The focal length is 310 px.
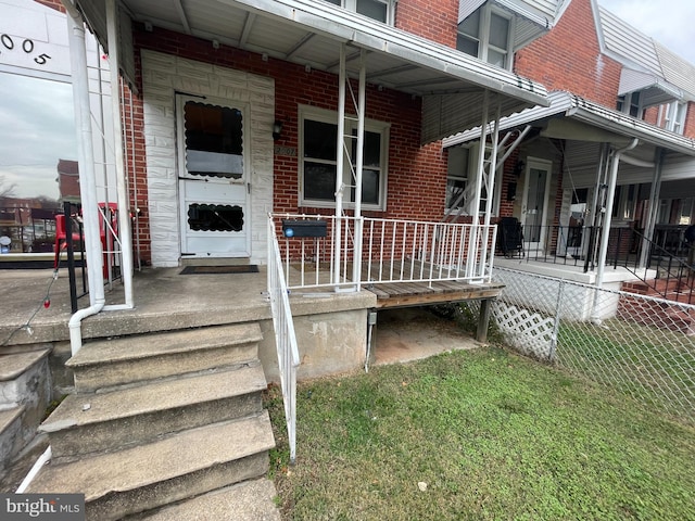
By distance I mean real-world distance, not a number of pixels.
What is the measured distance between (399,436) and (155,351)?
186 cm

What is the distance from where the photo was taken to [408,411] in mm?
2594

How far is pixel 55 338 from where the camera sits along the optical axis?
2.19 m

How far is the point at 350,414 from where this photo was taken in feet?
8.28

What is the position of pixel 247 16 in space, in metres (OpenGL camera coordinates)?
(-1.07, 2.59, -3.27)

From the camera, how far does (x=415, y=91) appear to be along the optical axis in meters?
5.01

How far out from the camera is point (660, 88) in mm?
8039

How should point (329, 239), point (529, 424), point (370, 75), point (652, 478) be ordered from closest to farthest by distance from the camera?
point (652, 478)
point (529, 424)
point (370, 75)
point (329, 239)

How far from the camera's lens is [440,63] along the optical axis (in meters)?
2.90

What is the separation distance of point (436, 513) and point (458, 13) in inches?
290

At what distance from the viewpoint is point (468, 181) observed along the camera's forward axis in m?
6.65

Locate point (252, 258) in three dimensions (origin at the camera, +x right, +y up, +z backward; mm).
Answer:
(-1430, 25, -4645)

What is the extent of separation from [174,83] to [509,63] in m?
6.24

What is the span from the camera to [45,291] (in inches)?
116

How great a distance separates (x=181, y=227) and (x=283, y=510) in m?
3.68

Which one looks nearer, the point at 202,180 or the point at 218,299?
the point at 218,299

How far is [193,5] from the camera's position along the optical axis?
3.17 m

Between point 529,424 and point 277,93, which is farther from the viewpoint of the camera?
point 277,93

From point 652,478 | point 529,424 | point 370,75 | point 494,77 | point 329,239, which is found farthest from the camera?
point 329,239

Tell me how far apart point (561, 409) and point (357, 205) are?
2.61 m

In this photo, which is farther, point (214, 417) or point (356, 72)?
point (356, 72)

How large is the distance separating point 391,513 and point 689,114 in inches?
591

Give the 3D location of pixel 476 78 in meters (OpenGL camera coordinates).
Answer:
(1.29, 1.83, -3.10)
